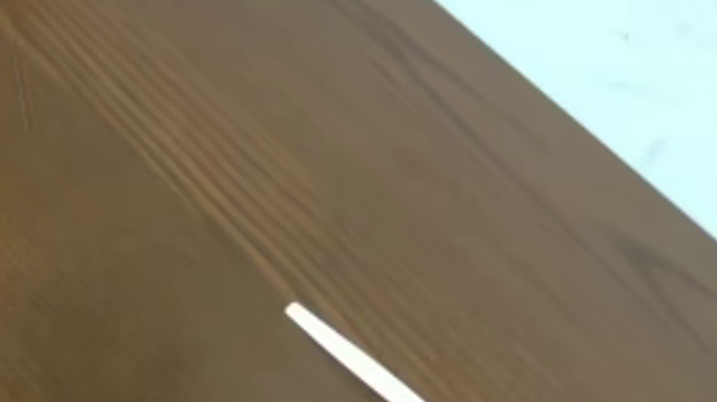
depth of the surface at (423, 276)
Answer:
about 40.8cm
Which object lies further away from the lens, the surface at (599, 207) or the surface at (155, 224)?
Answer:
the surface at (599, 207)
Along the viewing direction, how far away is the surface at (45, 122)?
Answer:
about 34.1cm
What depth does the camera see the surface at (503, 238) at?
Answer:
about 47.0cm
